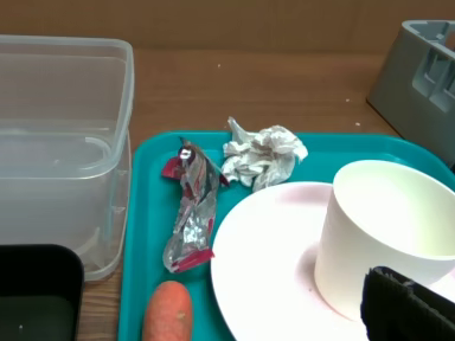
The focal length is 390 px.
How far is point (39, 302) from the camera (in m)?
0.250
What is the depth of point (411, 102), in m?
0.431
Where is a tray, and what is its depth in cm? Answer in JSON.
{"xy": [337, 149], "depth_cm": 40.6}
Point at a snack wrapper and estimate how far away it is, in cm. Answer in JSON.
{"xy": [188, 167], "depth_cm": 29.8}
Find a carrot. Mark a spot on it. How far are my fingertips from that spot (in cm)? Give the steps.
Where the fingertips would meet: at (177, 282), depth ≈ 9.5 cm
Carrot: at (168, 320), depth ≈ 22.1 cm
Forward = object depth - fingertip depth = 22.1 - 9.5 = 12.6 cm
Right of the fingertips ≈ -0.6 cm
Down from the fingertips ≈ 6.7 cm
Straight-line distance = √(forward² + right² + down²) = √(12.6² + (-0.6)² + 6.7²) = 14.3 cm
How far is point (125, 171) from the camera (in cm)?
35.2
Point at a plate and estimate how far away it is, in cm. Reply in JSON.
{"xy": [283, 323], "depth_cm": 24.7}
